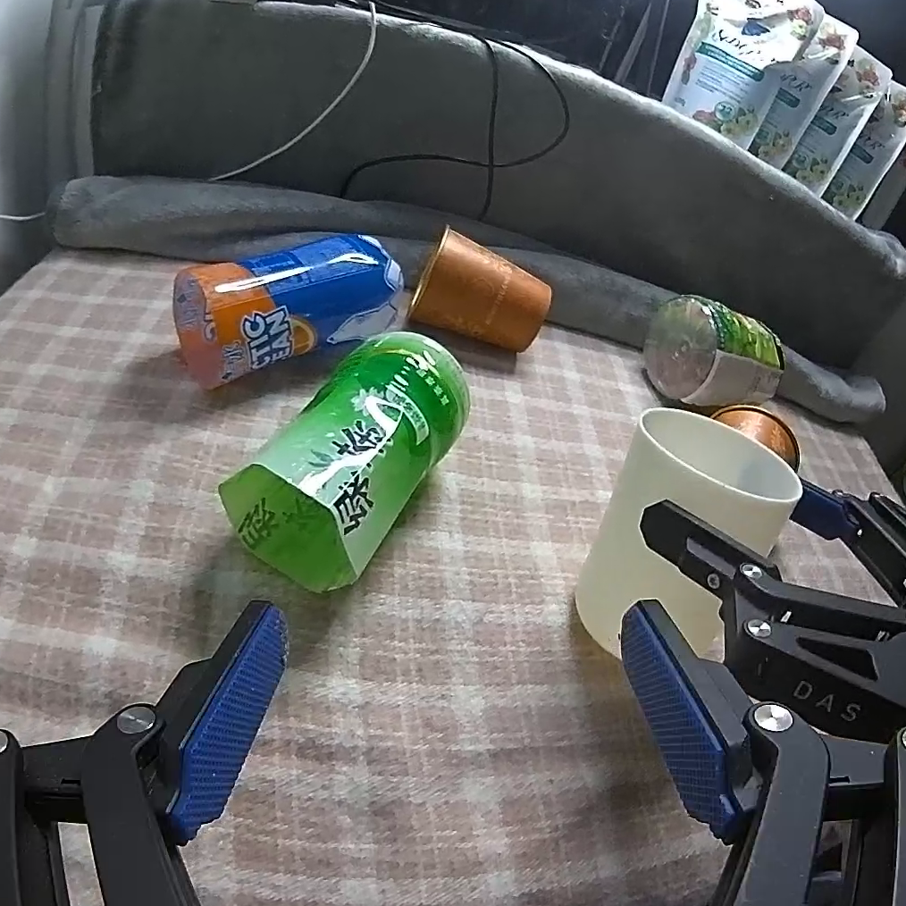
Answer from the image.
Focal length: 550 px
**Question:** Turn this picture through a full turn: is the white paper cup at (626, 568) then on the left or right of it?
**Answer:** Right

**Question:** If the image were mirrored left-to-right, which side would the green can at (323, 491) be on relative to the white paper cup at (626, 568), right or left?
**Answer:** Right

